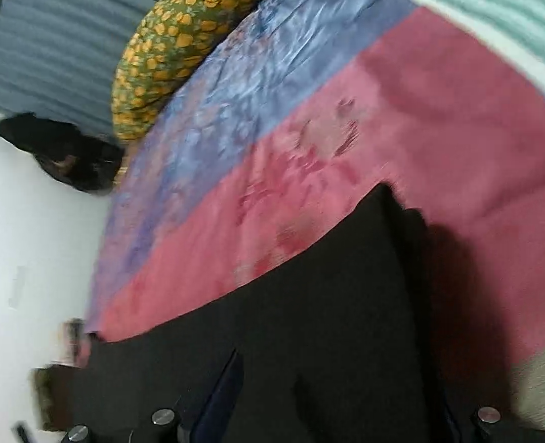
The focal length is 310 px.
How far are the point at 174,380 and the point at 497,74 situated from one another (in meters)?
0.302

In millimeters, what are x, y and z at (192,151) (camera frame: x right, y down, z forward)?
(-132, -117, 493)

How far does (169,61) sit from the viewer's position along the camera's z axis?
84.4 cm

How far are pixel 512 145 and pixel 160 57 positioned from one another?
99.6cm

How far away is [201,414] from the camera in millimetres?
77

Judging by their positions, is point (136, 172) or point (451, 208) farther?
point (136, 172)

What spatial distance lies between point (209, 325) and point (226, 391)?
119 mm

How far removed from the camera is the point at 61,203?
2388 millimetres

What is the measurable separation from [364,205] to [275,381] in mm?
97

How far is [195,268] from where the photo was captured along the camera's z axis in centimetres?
29.2

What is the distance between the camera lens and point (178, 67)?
86.6 centimetres

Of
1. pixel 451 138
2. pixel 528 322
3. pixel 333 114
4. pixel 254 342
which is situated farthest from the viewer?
pixel 333 114

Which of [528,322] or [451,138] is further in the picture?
[451,138]

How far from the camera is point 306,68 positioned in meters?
0.300

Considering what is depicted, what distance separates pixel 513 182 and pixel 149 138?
111.5cm

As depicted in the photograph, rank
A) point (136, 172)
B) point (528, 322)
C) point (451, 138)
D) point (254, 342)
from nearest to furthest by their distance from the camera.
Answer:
point (528, 322) < point (451, 138) < point (254, 342) < point (136, 172)

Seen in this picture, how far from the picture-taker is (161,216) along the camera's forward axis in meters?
0.473

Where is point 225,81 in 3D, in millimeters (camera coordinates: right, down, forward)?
(-97, -272, 558)

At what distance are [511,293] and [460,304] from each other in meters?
0.021

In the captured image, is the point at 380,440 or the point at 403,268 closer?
the point at 380,440

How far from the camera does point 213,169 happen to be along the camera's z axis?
371 millimetres

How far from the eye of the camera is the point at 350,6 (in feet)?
0.998

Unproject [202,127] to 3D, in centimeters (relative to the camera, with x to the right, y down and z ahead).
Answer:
(-12.3, -16.3, 51.4)
